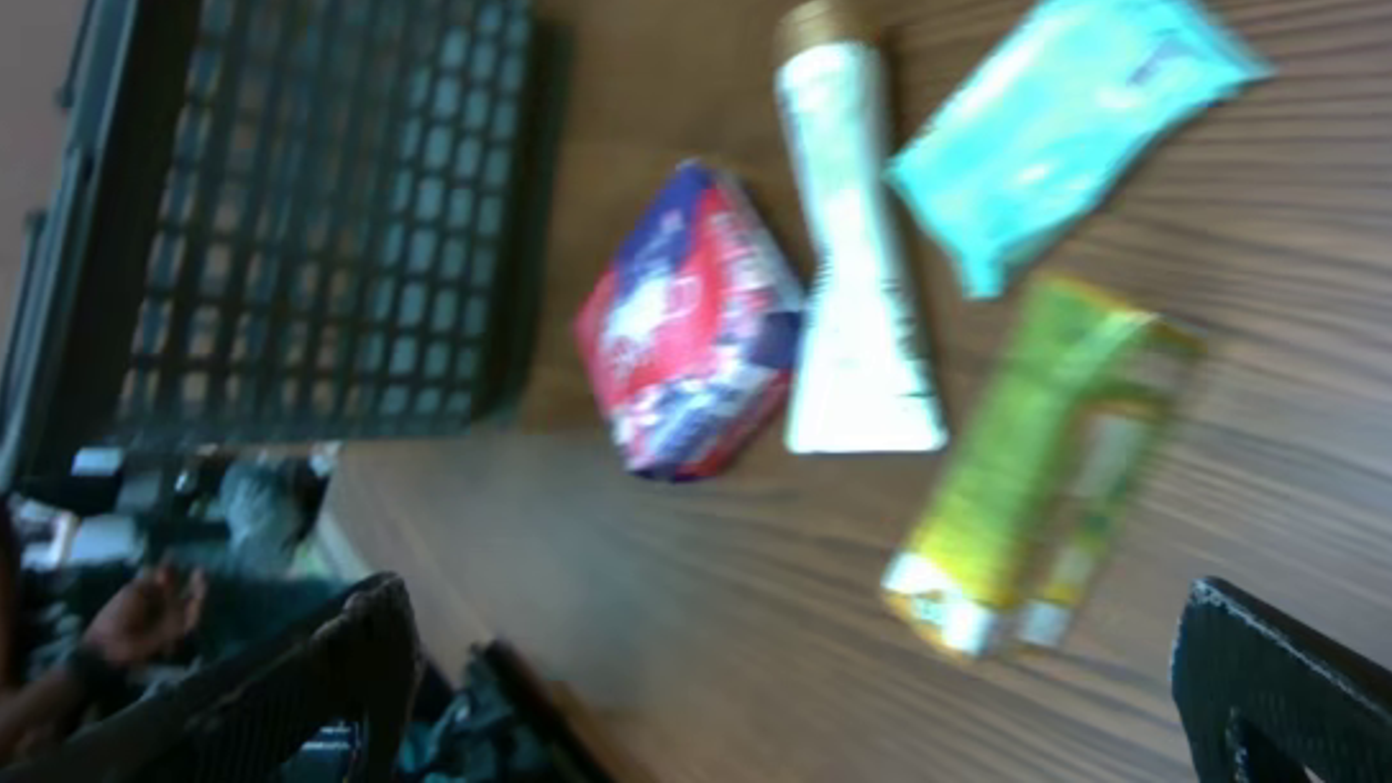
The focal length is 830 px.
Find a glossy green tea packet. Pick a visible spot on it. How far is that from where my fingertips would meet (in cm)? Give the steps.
Where the fingertips would meet: pixel (789, 622), depth ~ 9.5 cm
Glossy green tea packet: pixel (1119, 57), depth ~ 31.2 cm
Ahead = object depth - fingertip depth = 31.2 - 9.5 = 21.7 cm
Right of the fingertips ~ 12.4 cm
Down from the fingertips ~ -13.3 cm
Total distance = sqrt(ahead**2 + right**2 + down**2) = sqrt(21.7**2 + 12.4**2 + (-13.3)**2) = 28.3 cm
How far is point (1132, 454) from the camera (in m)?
0.292
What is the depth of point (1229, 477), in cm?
28.0
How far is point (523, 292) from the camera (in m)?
0.629
